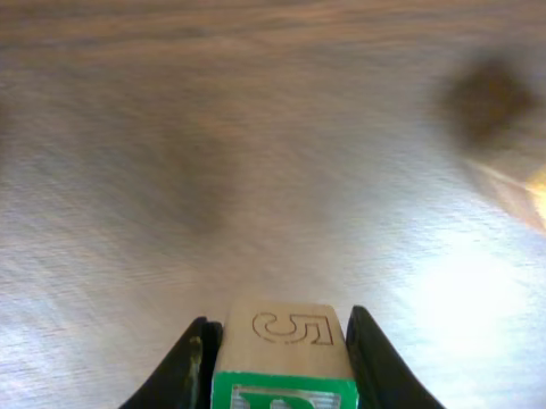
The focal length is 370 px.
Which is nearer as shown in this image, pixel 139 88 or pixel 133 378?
pixel 139 88

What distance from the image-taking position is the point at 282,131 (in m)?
0.12

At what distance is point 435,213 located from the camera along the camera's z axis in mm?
139

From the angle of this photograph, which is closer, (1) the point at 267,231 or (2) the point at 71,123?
(2) the point at 71,123

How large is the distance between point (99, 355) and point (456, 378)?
0.16 metres

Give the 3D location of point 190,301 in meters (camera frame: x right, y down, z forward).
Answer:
(-0.032, 0.037, 0.142)

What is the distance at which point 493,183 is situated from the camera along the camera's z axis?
0.13m

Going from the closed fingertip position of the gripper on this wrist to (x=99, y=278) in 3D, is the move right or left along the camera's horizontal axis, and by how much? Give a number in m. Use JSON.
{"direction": "left", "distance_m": 0.062}

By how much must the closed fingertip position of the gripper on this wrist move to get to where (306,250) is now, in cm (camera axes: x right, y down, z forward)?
(1.4, -1.6, 4.5)

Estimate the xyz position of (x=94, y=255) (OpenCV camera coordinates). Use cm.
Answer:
(-6.3, 1.8, 13.0)

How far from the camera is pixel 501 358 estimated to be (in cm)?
17.0

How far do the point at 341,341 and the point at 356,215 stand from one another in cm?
5.9

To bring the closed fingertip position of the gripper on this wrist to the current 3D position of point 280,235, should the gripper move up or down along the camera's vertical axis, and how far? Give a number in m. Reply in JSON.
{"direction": "up", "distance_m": 0.022}

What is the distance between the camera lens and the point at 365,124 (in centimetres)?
12.5

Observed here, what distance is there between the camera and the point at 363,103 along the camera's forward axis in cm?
12.2

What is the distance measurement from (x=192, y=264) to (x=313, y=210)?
4.8 cm

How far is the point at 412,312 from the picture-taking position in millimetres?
155

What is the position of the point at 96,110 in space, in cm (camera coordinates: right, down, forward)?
(-5.5, -2.9, 11.3)

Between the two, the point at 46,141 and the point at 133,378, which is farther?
the point at 133,378

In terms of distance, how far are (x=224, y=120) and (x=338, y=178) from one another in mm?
44

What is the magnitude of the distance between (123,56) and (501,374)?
0.681 feet

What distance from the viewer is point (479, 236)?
0.14 m

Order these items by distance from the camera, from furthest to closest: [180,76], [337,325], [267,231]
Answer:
[267,231]
[180,76]
[337,325]

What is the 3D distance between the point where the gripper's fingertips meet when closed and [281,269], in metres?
0.05

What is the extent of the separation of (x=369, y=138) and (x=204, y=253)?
7.1cm

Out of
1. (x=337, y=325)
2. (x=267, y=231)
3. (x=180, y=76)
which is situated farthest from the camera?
(x=267, y=231)

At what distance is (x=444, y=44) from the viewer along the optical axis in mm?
118
